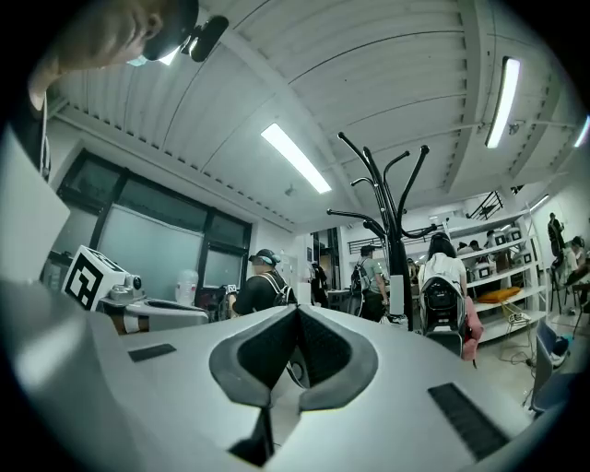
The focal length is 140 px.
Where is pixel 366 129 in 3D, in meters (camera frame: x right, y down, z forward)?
(0.804, -1.236, 1.289)

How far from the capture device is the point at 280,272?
2.686 meters

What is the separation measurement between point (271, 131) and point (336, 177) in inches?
52.74

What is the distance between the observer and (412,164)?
163.3cm

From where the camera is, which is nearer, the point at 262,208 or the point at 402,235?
the point at 402,235

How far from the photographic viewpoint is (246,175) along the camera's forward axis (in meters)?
2.075

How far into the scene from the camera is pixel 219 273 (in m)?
2.371

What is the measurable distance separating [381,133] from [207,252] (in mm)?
3172

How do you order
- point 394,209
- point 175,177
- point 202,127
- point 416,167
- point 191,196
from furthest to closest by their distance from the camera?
point 191,196 → point 175,177 → point 202,127 → point 394,209 → point 416,167

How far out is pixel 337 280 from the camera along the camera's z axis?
16.009 feet

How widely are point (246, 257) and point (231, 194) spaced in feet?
4.342

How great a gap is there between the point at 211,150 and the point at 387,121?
223.9cm

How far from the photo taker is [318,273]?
3.946m

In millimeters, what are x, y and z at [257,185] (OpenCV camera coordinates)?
(-702, -878, 2323)

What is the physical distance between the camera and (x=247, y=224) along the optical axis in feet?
10.182

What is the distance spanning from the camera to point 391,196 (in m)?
0.383

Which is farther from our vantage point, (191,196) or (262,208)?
(262,208)

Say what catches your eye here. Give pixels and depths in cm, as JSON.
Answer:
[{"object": "rack", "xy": [396, 234], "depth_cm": 32.6}]
